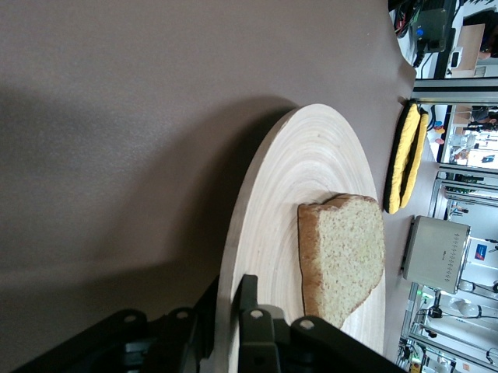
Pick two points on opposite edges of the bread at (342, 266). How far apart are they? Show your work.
Real size ≈ 11.4 cm
Opposite edges: (339, 195), (345, 318)
Size in the image = √((345 − 339)² + (318 − 195)²) = 123 px
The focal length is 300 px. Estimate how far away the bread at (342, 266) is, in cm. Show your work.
Distance from the camera = focal length × real size / size in the image = 300 × 11.4 / 123 = 27.8 cm
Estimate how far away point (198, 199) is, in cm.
17.7
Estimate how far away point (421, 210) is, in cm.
135.7
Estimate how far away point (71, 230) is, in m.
0.121
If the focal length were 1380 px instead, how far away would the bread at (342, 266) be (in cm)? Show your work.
Distance from the camera = focal length × real size / size in the image = 1380 × 11.4 / 123 = 127.9 cm
